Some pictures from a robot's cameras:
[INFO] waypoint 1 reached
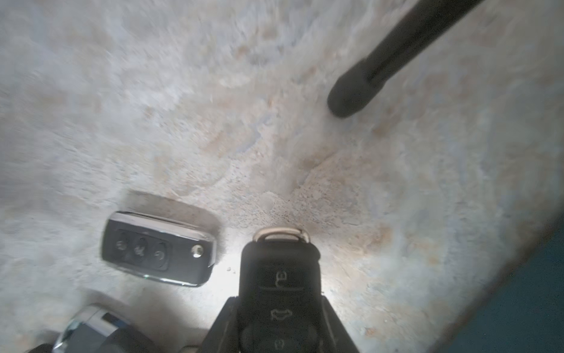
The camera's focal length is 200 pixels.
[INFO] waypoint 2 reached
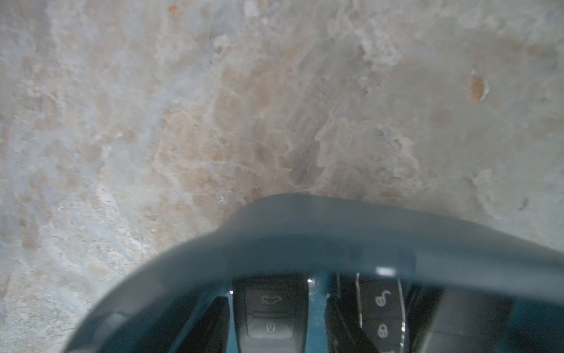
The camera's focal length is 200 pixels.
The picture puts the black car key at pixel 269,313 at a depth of 8 centimetres.
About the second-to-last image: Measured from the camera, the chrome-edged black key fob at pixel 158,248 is 12 centimetres away.
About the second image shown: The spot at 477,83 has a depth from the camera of 8 centimetres.
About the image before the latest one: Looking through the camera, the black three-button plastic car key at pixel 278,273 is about 8 centimetres away.
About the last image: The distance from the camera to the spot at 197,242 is 10 centimetres.
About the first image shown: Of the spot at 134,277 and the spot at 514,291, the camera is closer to the spot at 514,291.
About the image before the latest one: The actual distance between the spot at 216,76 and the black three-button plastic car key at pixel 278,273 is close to 11 centimetres.
